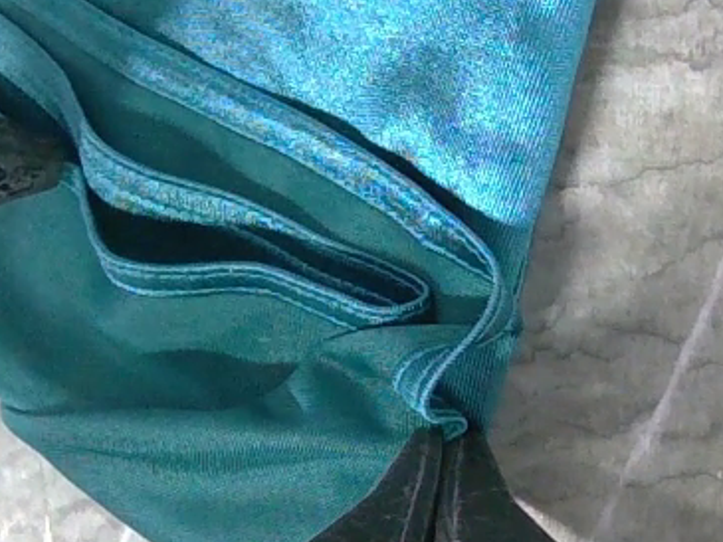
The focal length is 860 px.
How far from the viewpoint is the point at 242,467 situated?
170mm

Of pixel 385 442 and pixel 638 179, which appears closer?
pixel 638 179

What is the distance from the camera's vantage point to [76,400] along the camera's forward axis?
0.642ft

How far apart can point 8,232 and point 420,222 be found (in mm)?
110

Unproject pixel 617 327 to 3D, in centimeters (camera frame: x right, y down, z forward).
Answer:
(4.1, 0.9, 13.2)

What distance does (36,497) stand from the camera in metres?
0.233

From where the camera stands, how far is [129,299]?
0.189 meters

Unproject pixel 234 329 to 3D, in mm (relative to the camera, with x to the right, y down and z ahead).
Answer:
(-24, 12, 174)

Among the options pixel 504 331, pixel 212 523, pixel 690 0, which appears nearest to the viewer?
pixel 690 0

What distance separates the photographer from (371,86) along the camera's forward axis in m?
0.152

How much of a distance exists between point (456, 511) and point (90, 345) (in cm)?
12.0

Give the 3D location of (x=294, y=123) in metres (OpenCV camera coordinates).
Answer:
(-0.011, -0.026, 0.160)

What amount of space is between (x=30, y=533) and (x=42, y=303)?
7.2 cm

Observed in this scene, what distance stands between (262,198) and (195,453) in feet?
0.173

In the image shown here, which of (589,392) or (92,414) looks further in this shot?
(92,414)

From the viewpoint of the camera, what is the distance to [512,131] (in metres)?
0.137

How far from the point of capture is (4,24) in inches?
8.04

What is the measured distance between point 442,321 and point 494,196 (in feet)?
0.077

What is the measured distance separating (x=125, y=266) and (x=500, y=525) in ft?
0.365

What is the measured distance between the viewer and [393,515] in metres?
0.101

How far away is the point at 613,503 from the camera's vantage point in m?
0.135

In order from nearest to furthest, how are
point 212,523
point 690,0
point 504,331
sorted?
point 690,0
point 504,331
point 212,523

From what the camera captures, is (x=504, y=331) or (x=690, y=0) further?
(x=504, y=331)
